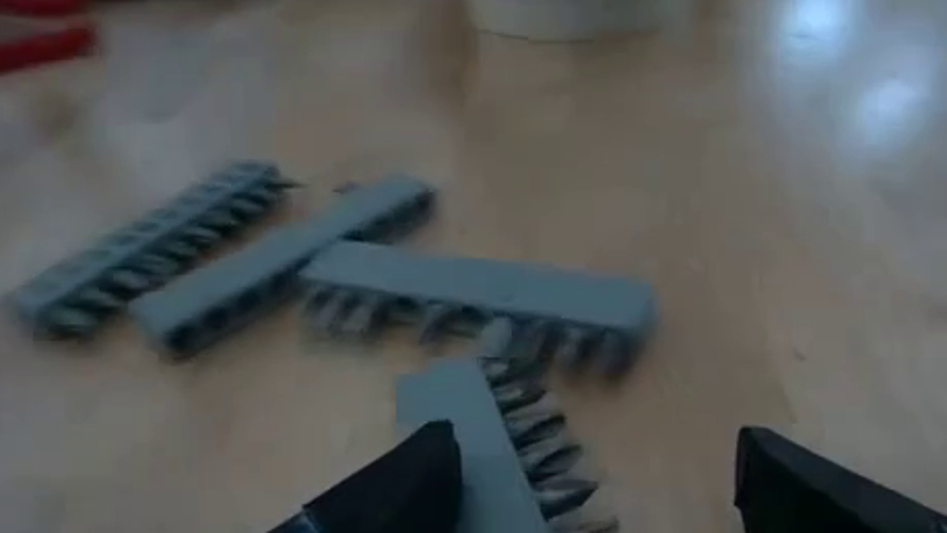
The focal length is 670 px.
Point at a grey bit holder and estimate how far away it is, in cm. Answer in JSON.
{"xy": [186, 315], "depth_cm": 14.7}
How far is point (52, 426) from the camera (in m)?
0.136
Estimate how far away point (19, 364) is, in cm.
15.1
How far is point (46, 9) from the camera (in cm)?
35.6
